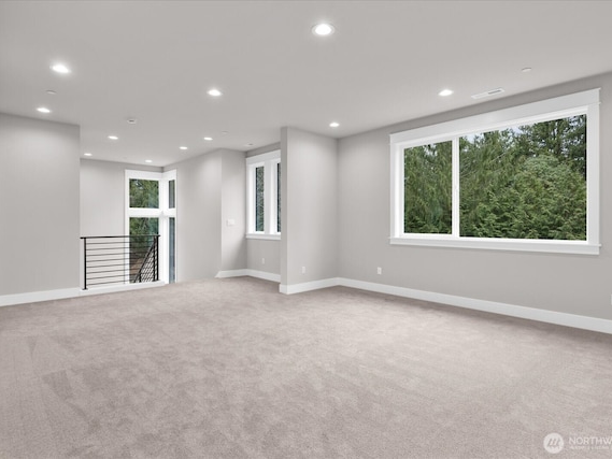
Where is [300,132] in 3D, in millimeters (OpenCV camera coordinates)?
(-91, -1575, 5929)

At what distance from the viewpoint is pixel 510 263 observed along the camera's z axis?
14.6 ft

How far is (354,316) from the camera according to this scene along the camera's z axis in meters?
4.41

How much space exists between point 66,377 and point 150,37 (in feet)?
8.92

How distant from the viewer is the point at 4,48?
3096mm

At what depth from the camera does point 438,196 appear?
17.6 feet

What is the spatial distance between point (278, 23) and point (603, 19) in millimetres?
2437

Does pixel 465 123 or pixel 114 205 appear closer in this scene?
pixel 465 123

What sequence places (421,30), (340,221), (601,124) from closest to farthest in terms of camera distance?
(421,30) < (601,124) < (340,221)

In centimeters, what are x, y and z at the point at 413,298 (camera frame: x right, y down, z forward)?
(158, 102, 540)

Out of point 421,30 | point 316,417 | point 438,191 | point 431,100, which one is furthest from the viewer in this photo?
point 438,191

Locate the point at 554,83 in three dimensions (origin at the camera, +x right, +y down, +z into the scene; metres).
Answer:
(2.69, -1.59, 4.00)

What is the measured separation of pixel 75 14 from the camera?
2.60m

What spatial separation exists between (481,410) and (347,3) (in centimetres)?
280

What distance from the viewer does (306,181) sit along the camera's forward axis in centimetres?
599

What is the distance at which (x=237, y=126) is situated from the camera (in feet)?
18.8

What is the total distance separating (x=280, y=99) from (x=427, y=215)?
2.73 m

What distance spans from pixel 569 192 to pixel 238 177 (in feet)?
18.6

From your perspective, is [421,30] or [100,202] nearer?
[421,30]

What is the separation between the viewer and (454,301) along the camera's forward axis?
16.3 feet

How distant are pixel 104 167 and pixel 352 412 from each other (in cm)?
875

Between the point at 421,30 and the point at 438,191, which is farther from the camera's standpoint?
the point at 438,191

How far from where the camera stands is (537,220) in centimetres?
438
